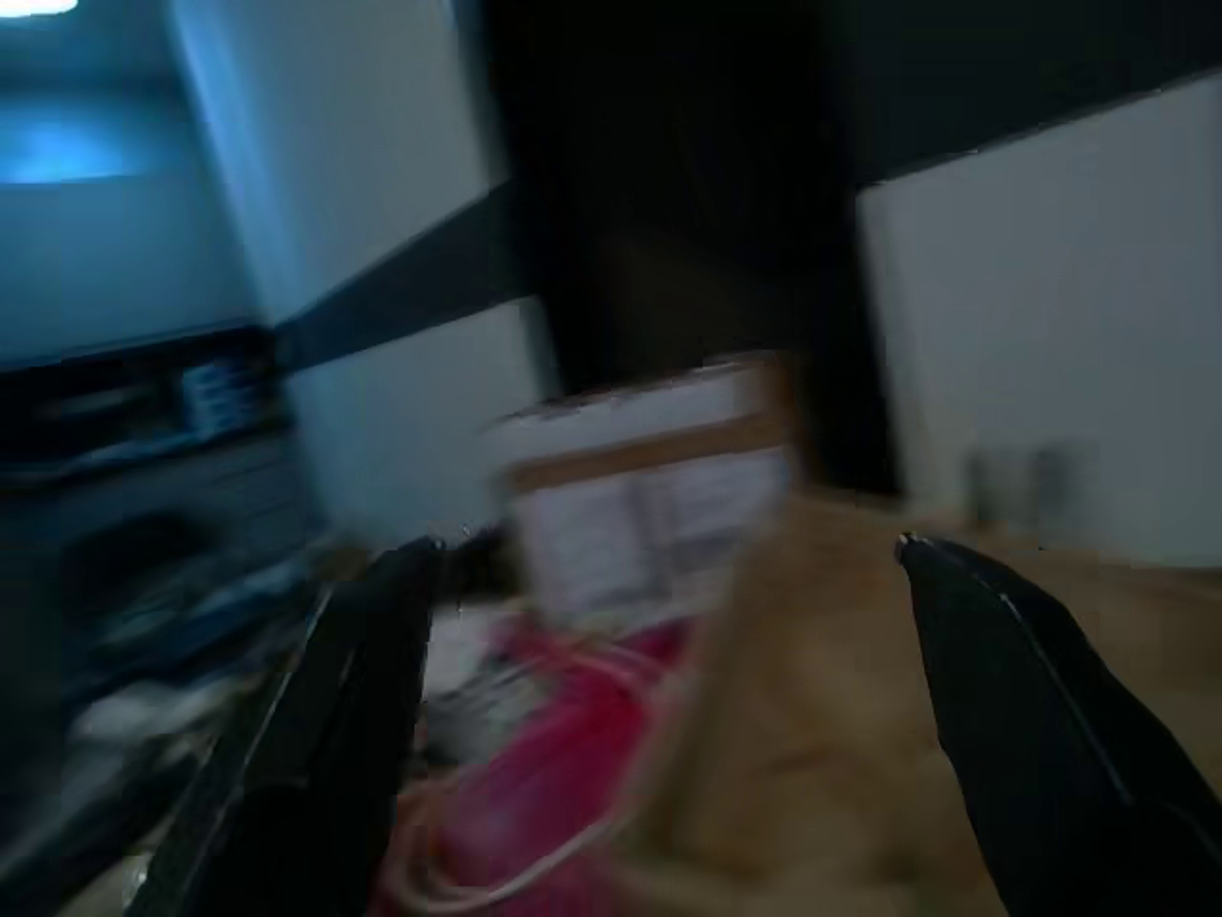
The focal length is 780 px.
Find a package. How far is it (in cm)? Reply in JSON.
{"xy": [638, 486], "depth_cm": 57.4}
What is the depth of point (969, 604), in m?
0.089
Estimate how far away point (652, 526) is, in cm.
57.4
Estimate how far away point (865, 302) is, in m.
0.857
